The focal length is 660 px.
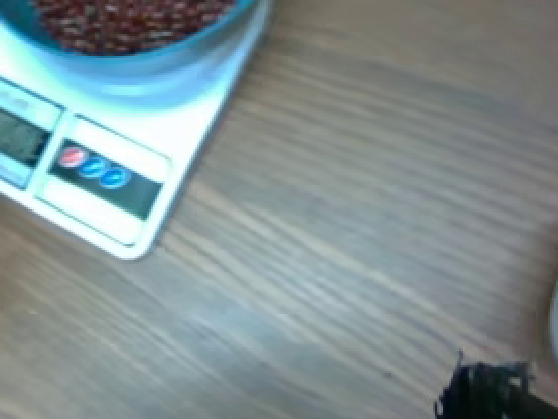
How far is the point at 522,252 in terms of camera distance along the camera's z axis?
384mm

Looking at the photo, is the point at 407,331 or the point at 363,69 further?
the point at 363,69

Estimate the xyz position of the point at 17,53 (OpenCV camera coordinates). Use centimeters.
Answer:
(-15.9, -9.6, 37.4)

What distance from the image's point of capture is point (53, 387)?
0.36 meters

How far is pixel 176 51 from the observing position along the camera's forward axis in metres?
0.29

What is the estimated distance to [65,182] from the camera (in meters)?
0.37

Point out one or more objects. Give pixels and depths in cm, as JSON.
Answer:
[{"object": "scale", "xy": [95, 162], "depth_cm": 36.6}]

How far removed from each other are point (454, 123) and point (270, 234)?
0.12m

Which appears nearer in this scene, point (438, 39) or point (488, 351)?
point (488, 351)

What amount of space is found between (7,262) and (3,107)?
0.10 m

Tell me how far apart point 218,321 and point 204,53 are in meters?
0.15

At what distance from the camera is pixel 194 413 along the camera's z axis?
36.2 cm

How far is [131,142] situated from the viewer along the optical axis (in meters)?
0.37

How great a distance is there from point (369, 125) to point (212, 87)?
9.3 cm

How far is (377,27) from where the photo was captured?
40.8 cm

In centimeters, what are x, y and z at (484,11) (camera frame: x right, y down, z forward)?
(11.7, -11.7, 41.1)

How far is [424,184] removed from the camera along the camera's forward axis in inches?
15.34
